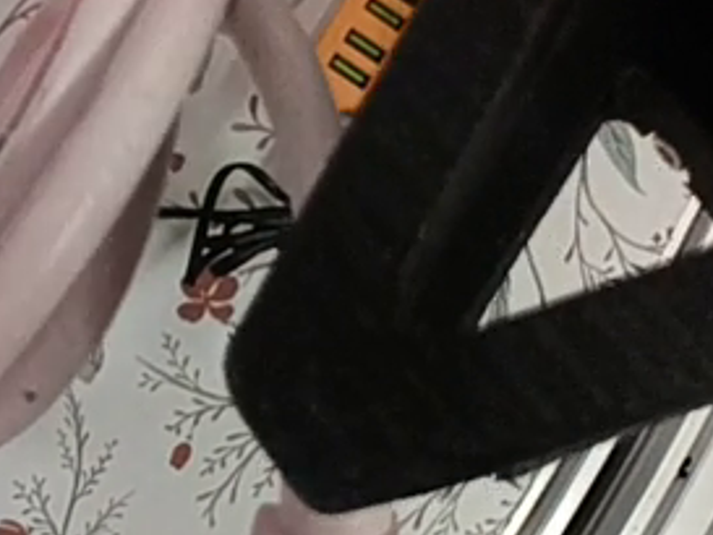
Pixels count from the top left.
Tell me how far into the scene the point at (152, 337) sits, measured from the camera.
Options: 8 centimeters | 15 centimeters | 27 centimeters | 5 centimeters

27 centimeters

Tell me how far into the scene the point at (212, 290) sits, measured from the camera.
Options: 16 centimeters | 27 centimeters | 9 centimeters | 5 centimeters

27 centimeters

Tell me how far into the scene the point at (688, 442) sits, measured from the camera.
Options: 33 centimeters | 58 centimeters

33 centimeters

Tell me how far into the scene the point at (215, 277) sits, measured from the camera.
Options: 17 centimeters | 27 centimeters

27 centimeters

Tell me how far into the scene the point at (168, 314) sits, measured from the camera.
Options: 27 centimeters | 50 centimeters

27 centimeters

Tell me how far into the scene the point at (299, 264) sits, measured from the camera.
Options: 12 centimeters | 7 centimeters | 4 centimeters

7 centimeters

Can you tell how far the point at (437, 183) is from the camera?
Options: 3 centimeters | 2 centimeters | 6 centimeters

6 centimeters

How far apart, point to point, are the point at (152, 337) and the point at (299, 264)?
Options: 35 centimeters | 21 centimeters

21 centimeters

